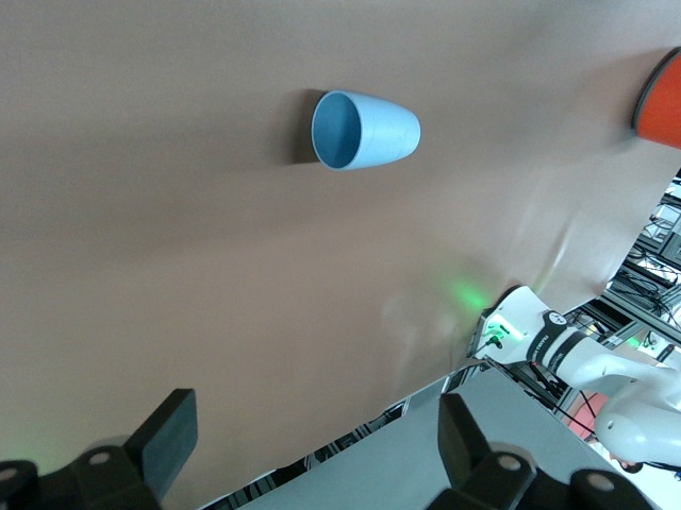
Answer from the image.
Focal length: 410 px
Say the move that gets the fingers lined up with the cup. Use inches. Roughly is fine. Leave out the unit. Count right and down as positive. (+1, -6)
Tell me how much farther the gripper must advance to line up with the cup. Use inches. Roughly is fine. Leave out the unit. 9
